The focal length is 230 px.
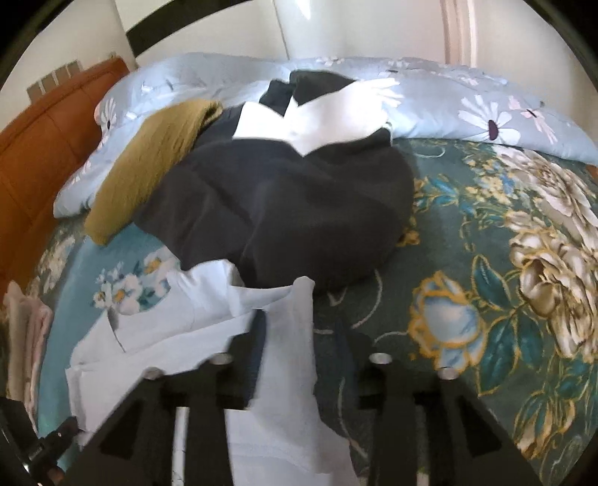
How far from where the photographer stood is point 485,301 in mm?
147

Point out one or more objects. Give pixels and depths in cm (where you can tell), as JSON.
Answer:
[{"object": "pale blue floral duvet", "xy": [486, 101]}, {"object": "orange headboard", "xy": [37, 142]}, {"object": "mustard knit", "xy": [150, 161], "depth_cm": 29.5}, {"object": "teal floral bedspread", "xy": [486, 262], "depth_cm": 16.7}]

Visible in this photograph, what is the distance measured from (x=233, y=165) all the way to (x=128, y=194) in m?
0.225

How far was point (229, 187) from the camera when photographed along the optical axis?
9.57 inches

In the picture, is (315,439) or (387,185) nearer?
(315,439)

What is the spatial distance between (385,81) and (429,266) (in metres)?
0.416

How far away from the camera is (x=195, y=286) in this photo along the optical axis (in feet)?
0.610

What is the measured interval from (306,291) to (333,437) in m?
0.106

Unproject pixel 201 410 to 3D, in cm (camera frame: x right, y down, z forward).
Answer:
(-2.9, 4.5, 5.3)

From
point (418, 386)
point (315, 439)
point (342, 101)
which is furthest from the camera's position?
point (342, 101)

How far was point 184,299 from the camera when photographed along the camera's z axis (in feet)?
0.655

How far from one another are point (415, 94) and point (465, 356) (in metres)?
0.430

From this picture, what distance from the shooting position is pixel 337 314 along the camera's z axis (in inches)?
7.01

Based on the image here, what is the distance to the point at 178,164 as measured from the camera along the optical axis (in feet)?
0.966

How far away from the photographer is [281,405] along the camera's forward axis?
13.0 centimetres

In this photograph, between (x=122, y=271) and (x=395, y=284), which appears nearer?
(x=395, y=284)

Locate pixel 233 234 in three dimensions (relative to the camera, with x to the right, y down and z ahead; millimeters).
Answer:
(-60, -21, 206)

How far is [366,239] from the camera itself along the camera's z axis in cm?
18.4
